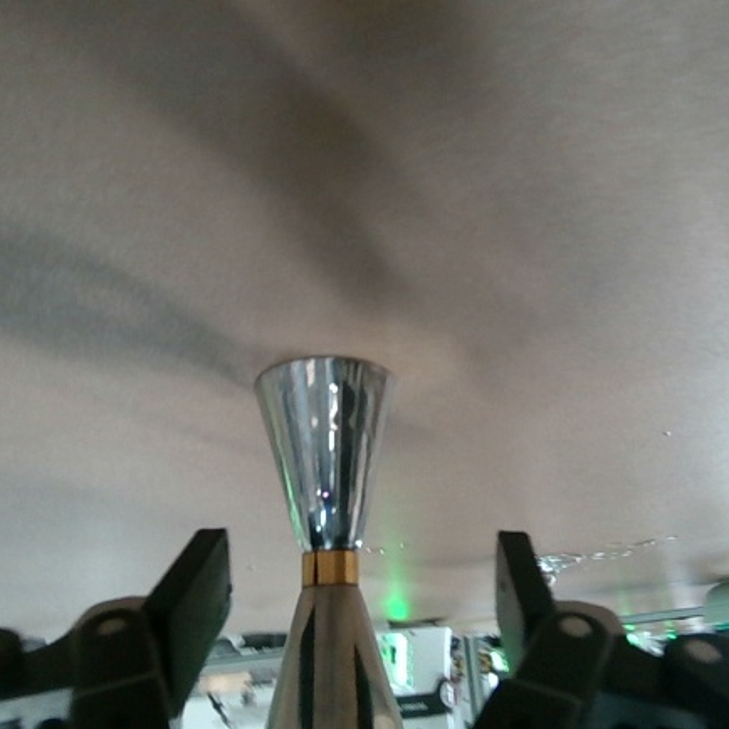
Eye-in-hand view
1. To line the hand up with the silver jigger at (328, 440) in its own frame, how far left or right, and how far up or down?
0.9 cm left / 3.5 cm up.
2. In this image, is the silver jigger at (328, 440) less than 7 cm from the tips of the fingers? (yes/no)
Yes.
